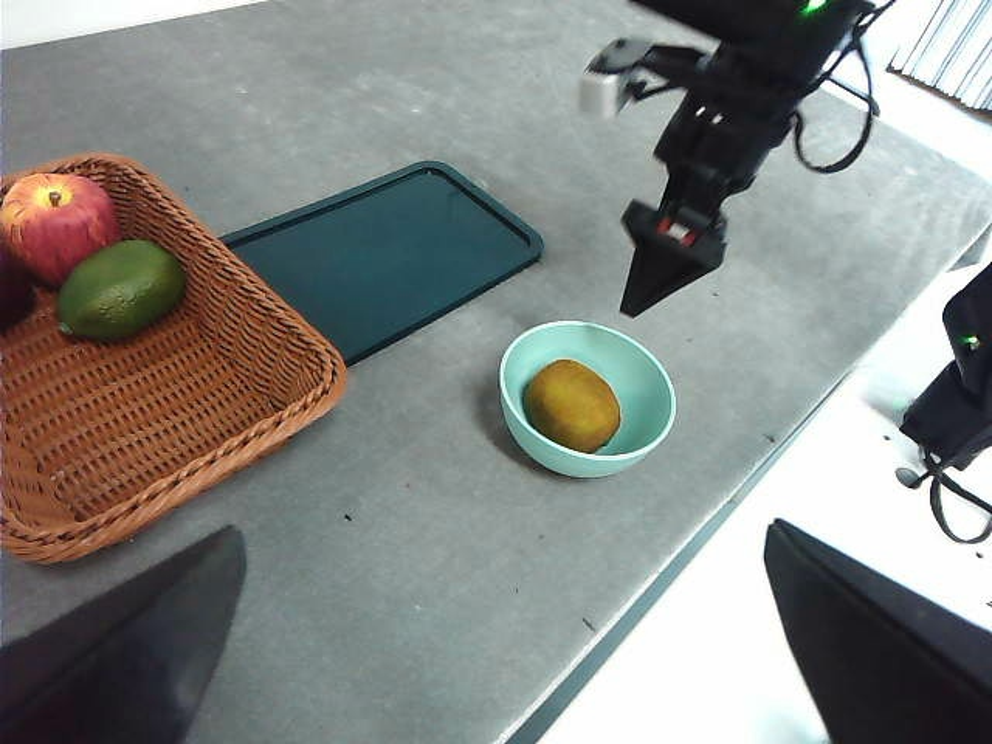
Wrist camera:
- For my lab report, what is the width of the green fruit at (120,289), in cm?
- I'd say 5.4 cm.
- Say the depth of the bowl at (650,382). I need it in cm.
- Around 49.7 cm.
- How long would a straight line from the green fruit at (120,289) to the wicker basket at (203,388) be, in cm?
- It's about 7.9 cm.
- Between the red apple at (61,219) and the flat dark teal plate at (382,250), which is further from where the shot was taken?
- The flat dark teal plate is the farther one.
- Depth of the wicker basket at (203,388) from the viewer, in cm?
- Depth: 46.1 cm.
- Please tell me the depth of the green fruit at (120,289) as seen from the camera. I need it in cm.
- Roughly 44.4 cm.
